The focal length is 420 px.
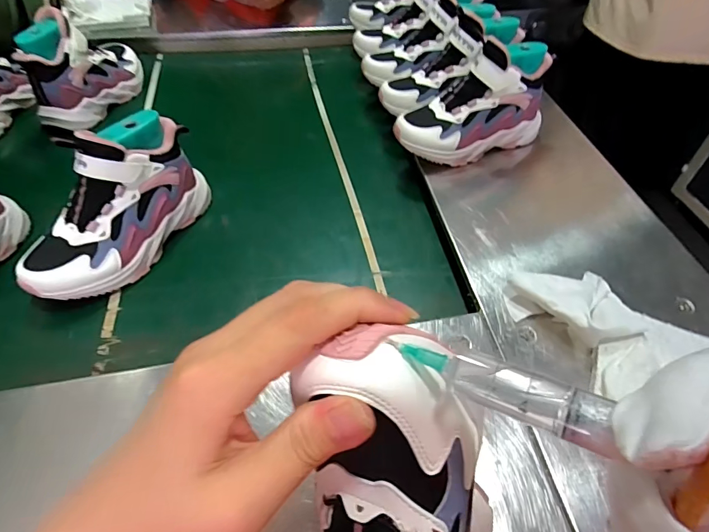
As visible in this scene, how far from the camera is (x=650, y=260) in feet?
1.60

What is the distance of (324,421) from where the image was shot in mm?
150

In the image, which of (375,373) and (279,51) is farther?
(279,51)

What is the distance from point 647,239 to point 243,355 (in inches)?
21.24

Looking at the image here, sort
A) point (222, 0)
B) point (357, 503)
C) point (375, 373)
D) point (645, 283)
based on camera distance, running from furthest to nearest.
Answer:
point (222, 0) → point (645, 283) → point (357, 503) → point (375, 373)

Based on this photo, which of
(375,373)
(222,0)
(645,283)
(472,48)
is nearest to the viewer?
(375,373)

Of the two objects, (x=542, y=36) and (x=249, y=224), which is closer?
(x=249, y=224)

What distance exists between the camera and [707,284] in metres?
0.44

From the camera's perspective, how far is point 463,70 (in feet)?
2.04

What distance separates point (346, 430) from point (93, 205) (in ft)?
1.54

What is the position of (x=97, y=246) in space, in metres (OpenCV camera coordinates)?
(-0.287, -0.022, 0.495)

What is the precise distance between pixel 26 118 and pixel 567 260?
2.949 feet

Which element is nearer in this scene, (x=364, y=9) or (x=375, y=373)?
(x=375, y=373)

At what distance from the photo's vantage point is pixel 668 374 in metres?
0.11

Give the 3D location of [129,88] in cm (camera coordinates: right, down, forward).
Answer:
(-40.7, -32.4, 79.8)

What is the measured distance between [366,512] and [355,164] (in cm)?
57.4

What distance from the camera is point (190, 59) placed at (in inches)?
36.94

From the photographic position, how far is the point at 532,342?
421 mm

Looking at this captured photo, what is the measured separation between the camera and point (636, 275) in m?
0.49

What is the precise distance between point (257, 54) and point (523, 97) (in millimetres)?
626

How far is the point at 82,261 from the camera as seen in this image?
487mm

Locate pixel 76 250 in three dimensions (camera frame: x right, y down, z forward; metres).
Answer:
(-0.306, -0.017, 0.489)

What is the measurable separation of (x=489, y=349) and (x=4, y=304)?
0.55 metres
